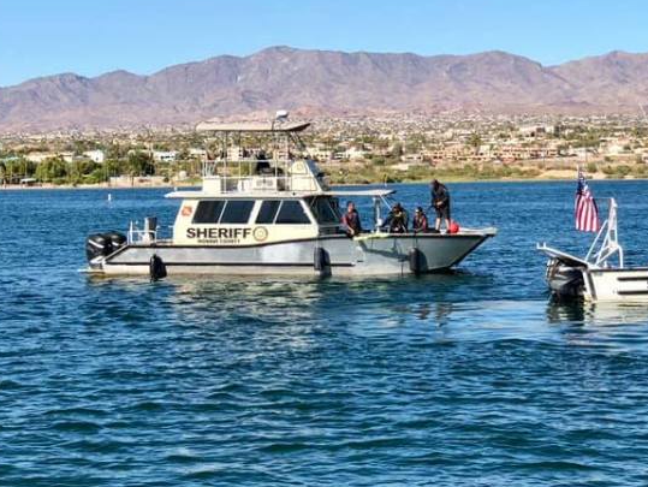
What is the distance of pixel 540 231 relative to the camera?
75.7 m

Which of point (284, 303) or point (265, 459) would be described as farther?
point (284, 303)

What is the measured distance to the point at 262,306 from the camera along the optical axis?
38.7 meters

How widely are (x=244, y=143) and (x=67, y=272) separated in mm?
8968

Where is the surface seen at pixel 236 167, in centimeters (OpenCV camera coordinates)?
(-308, -265, 4731)

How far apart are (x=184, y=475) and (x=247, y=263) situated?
2638 cm

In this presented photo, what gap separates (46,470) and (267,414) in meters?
4.99

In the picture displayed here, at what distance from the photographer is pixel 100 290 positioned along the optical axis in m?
45.1

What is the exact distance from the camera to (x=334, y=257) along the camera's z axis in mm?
44507

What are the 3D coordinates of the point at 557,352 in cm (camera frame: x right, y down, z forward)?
(504, 236, 2922)

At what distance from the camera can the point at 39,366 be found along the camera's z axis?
29.1 m

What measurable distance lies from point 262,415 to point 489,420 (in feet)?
12.7

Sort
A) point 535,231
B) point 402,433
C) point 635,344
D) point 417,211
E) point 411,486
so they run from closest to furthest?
1. point 411,486
2. point 402,433
3. point 635,344
4. point 417,211
5. point 535,231

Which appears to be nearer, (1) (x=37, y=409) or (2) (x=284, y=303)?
(1) (x=37, y=409)

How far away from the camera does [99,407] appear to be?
24.0 m

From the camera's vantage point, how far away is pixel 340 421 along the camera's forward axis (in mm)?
22483

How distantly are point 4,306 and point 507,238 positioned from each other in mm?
33643

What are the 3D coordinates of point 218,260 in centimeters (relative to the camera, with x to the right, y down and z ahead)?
(-357, 57, 4557)

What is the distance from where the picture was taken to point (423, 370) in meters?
27.4

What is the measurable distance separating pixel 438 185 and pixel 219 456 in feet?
87.4

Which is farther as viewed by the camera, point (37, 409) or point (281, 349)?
point (281, 349)

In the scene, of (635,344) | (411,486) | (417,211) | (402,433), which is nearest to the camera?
(411,486)

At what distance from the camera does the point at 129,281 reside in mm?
46918
